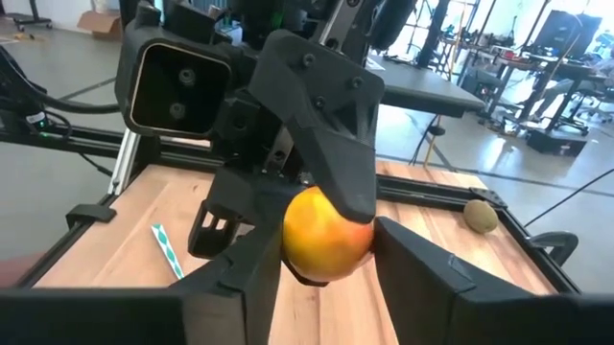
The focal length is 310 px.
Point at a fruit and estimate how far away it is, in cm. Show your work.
Location: (327, 241)
Edges: (285, 215), (359, 265)
Size in the image = sqrt((359 - 285)^2 + (265 - 215)^2) = 89 px
Physical size ≈ 2.9 cm
Distance from the camera = focal length * physical size / size in the image = 310 * 2.9 / 89 = 10.1 cm
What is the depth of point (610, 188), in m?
3.060
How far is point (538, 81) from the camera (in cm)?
370.9
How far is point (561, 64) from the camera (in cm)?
356.4
